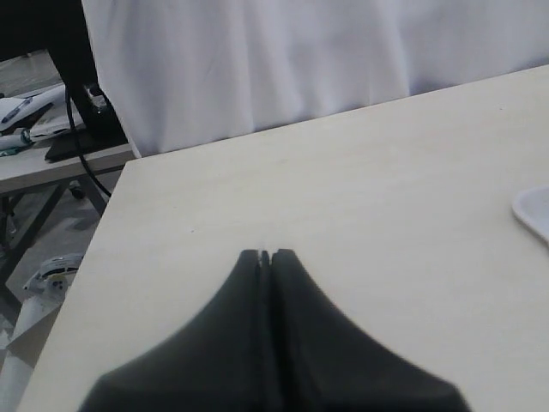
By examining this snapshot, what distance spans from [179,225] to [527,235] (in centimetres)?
38.3

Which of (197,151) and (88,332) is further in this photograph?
(197,151)

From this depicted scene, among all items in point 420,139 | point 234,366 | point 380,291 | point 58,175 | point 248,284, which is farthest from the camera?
point 58,175

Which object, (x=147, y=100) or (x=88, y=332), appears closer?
(x=88, y=332)

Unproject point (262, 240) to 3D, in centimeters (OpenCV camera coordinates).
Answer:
(-1.2, 6.1, 47.5)

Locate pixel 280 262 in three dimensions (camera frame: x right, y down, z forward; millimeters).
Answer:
(2, 19, 106)

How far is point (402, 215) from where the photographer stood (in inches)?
17.95

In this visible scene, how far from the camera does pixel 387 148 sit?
578 mm

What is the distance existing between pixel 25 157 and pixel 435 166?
0.810m

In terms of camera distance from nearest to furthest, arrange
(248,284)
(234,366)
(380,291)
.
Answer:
(234,366) → (248,284) → (380,291)

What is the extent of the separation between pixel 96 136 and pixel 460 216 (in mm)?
707

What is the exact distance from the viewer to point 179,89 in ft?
2.252

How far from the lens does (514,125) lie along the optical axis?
1.824 feet

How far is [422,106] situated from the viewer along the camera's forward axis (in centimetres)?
66.1

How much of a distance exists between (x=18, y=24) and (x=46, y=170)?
0.264 meters

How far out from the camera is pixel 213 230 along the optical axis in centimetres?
51.3

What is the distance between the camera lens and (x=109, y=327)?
1.367 ft

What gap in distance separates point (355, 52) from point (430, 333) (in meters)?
0.467

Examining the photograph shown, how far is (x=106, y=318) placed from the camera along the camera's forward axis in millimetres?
428

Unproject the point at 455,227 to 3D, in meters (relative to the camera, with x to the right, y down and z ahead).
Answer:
(0.182, 0.041, 0.423)

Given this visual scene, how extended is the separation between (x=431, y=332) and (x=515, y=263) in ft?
0.347

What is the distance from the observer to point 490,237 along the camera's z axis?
0.402 metres

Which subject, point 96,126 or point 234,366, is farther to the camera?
point 96,126
